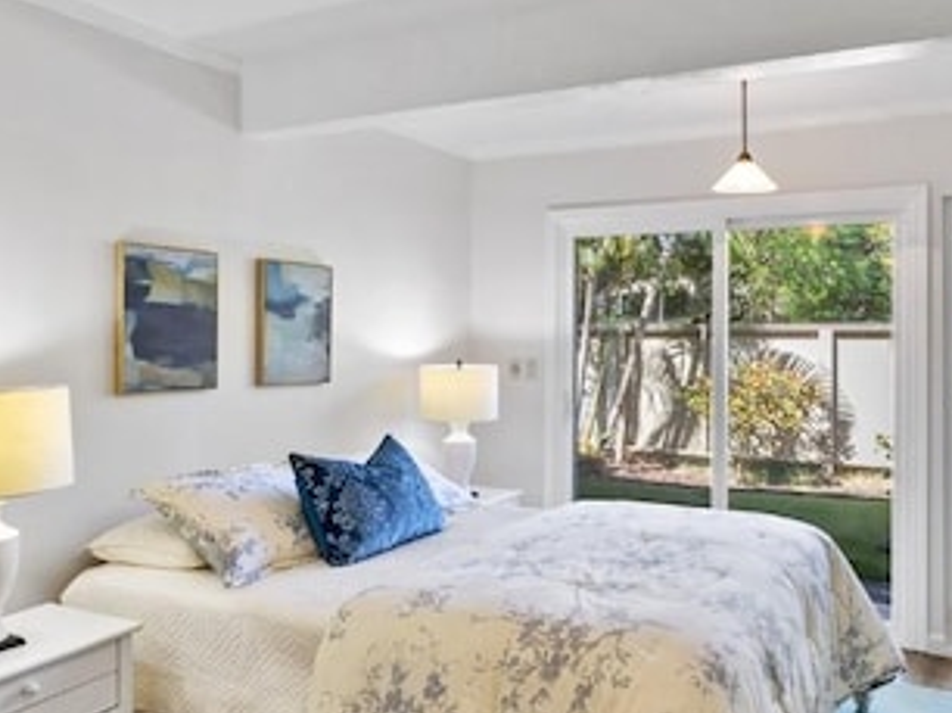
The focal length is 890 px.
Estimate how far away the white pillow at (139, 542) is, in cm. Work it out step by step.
Edges: (86, 551), (205, 561)
Real size ≈ 38.0 cm
Size in pixels = √((205 - 86)² + (561 - 551)²) = 119 px
Depth = focal length × real size / size in pixels = 890 × 38.0 / 119 = 284.2 cm
